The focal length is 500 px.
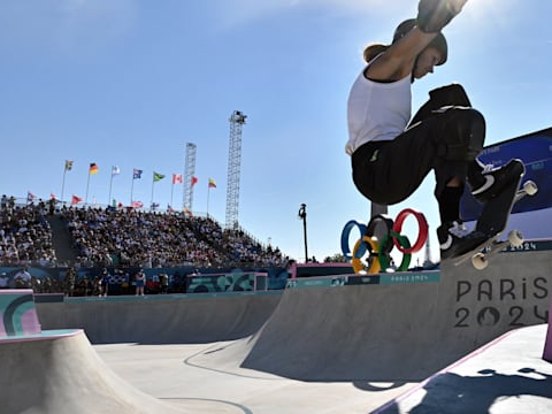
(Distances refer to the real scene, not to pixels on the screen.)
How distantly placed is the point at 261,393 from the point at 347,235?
899cm

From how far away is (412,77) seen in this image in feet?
15.4

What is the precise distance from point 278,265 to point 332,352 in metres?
21.2

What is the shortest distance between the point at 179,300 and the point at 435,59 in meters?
20.2

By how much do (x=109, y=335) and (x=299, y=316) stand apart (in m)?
10.8

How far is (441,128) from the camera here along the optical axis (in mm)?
4240

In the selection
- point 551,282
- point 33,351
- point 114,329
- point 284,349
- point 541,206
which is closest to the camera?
point 33,351

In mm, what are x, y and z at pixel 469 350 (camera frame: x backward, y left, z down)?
(-10069, -3959, 2925)

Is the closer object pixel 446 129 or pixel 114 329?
pixel 446 129

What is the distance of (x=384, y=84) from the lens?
4.64 metres

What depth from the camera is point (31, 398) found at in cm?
638

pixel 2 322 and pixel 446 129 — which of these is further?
pixel 2 322

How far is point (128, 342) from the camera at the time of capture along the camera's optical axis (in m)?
21.3

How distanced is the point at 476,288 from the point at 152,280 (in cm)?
1783

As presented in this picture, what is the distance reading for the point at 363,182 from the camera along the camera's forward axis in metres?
4.82

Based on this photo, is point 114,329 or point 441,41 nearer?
point 441,41

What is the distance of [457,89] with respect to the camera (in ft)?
16.0

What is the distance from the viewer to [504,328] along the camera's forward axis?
33.4 feet

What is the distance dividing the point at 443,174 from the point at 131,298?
67.7 ft

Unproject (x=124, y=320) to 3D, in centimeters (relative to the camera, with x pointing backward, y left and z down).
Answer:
(-2238, 663, 498)

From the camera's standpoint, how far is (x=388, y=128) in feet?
15.6

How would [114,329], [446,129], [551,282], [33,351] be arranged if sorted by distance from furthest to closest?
[114,329], [551,282], [33,351], [446,129]

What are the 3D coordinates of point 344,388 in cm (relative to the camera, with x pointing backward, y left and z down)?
(-985, -135, 358)
